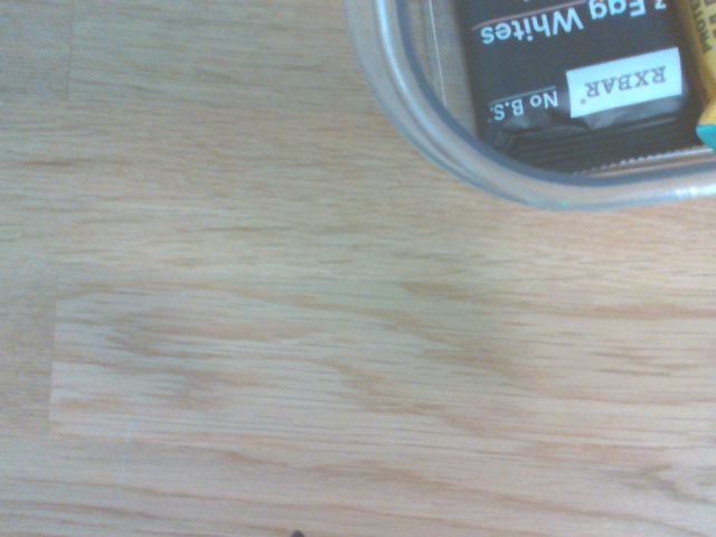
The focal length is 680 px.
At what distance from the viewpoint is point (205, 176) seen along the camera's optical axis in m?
0.194

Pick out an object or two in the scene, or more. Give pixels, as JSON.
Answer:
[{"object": "black bar", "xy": [581, 84]}]

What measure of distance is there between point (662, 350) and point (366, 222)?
9.1cm

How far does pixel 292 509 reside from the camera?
0.638 feet

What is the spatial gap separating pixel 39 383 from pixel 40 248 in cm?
3.8

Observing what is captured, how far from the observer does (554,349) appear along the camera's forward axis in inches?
7.61

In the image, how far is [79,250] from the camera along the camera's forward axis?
194 mm

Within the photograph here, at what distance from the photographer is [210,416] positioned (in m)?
0.195

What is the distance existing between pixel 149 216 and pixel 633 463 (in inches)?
6.05

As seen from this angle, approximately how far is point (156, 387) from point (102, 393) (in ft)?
0.050

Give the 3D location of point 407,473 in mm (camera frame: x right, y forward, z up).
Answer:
(14, 194, -60)

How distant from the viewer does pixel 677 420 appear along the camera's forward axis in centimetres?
19.2

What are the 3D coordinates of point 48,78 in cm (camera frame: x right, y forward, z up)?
(-8.8, 19.3, 5.2)

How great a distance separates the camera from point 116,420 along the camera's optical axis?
0.640 ft

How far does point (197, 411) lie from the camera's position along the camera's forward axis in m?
0.195
